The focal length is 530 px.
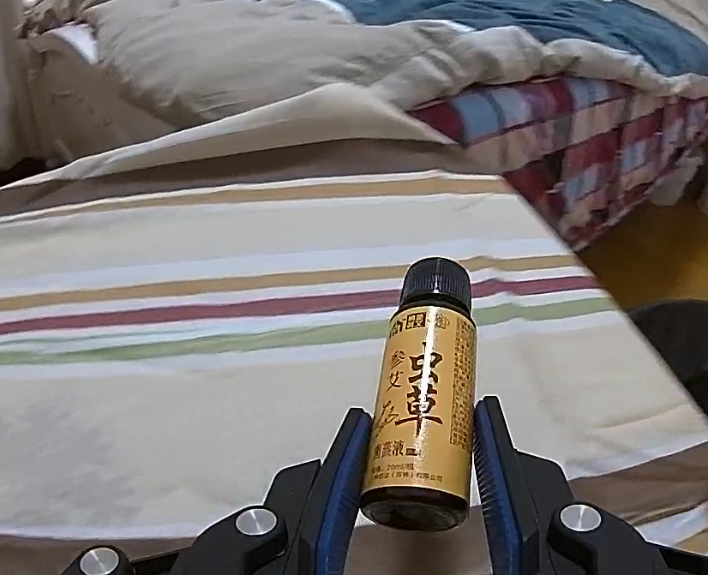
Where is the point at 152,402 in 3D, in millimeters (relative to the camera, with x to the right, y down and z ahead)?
(-89, 49, 214)

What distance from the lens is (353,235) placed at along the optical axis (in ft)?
1.014

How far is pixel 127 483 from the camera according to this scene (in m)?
0.183

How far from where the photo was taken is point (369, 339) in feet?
0.805

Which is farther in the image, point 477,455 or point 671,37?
point 671,37

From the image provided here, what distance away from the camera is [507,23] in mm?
586

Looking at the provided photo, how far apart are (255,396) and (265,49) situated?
385 mm

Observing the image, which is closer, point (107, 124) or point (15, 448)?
point (15, 448)

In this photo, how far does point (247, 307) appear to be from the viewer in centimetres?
26.1

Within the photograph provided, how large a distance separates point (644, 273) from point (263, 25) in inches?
48.42

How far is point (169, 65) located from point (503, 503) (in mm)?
564

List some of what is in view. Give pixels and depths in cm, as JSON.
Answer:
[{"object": "striped bed cover", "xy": [72, 385], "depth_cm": 21.8}, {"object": "small gold-labelled bottle", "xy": [421, 402], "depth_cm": 11.1}]

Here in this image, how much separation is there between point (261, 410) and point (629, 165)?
1.019 metres

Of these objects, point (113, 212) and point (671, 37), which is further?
point (671, 37)

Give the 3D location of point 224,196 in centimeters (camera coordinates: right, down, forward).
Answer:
(-8.7, -6.0, 33.8)

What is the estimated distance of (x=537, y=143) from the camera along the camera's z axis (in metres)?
0.663

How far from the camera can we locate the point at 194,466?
0.626ft

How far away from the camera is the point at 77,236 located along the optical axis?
12.07 inches
